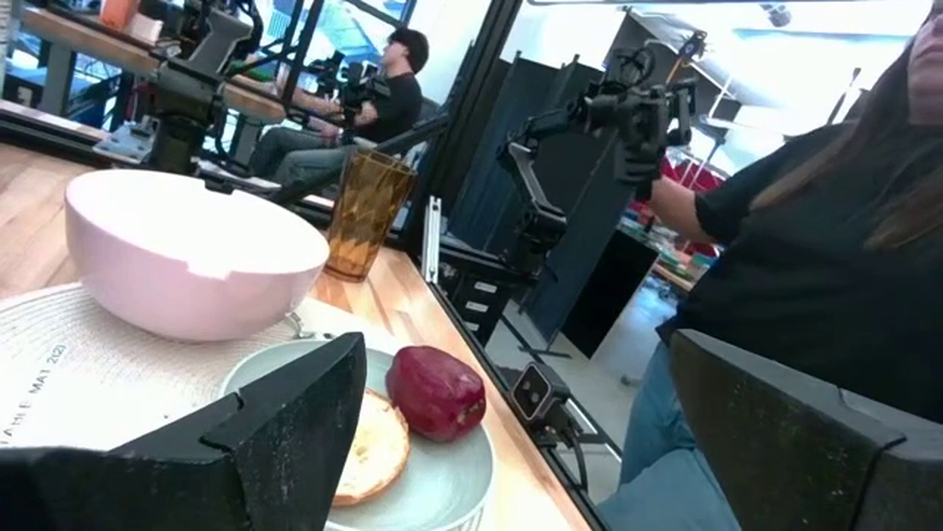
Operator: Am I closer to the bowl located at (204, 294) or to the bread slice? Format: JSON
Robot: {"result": "bread slice"}
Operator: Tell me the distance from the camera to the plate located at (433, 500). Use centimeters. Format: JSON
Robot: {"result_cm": 31.9}
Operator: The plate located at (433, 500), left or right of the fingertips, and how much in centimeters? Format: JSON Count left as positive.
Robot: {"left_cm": 3.9}
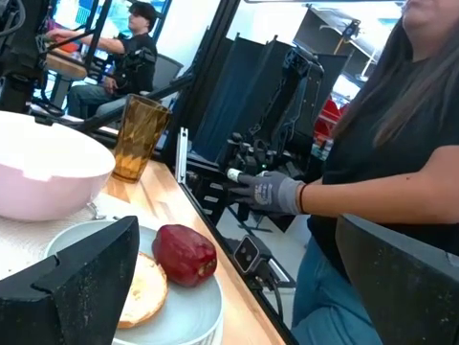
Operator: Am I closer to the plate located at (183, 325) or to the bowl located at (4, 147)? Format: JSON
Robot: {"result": "plate"}
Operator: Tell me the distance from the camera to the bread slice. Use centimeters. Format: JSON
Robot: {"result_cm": 30.3}
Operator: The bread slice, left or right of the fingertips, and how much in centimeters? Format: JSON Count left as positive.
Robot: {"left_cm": 7.3}
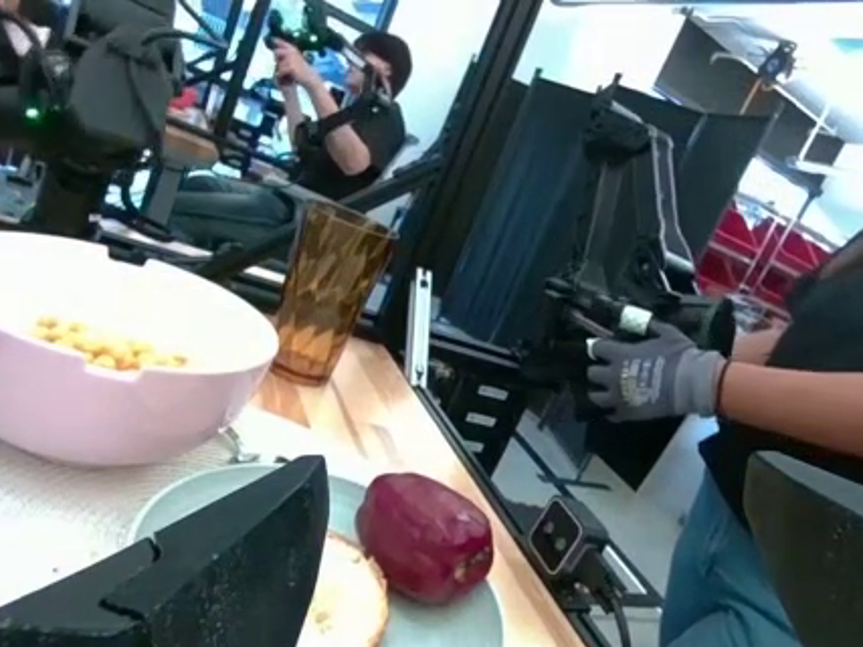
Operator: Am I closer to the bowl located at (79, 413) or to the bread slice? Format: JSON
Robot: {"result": "bread slice"}
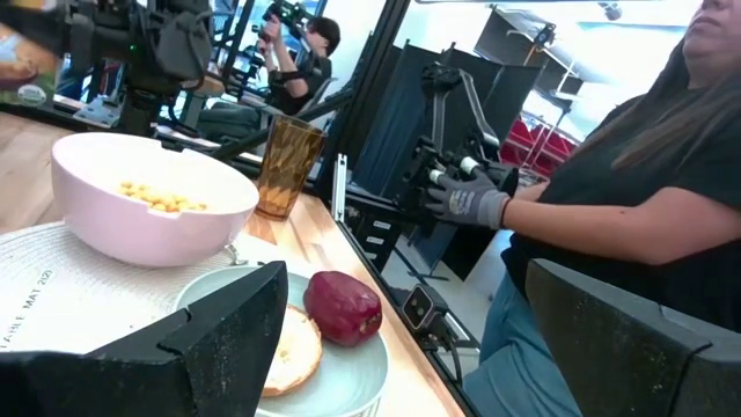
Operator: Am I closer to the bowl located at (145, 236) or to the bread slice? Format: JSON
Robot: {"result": "bread slice"}
